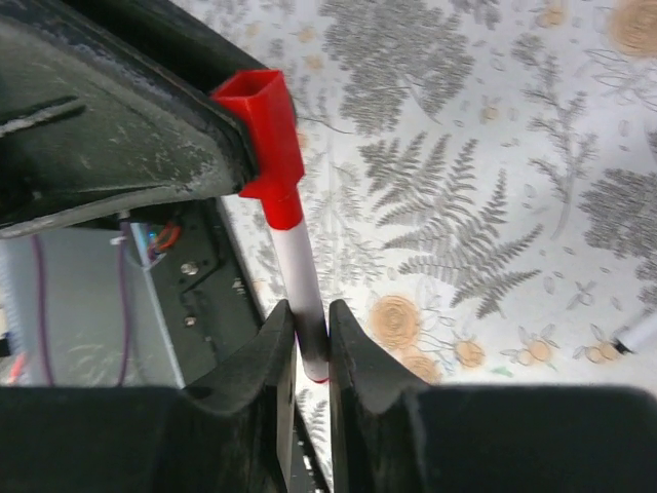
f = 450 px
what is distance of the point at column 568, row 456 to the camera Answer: 3cm.
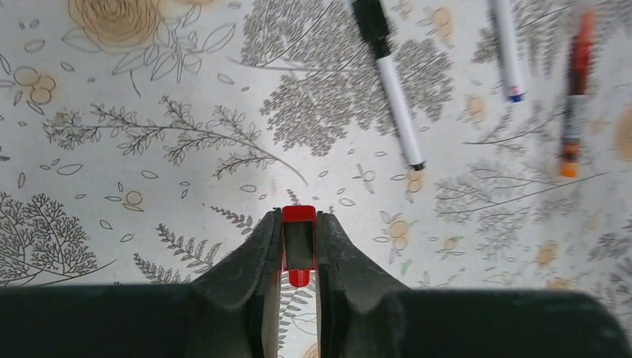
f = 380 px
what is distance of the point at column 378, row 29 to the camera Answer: 20cm.
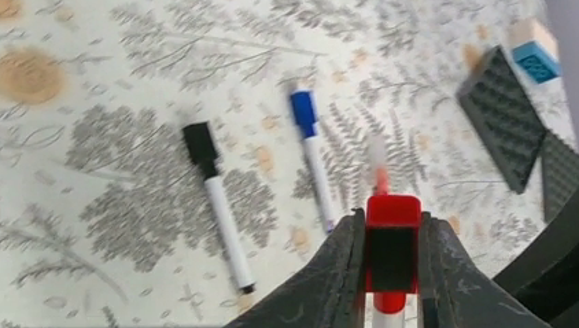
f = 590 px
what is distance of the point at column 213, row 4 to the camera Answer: 41cm.
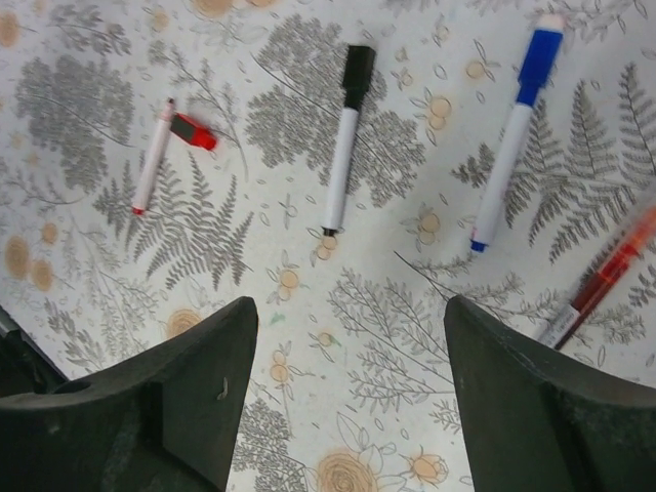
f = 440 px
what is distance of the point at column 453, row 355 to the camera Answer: 13cm.
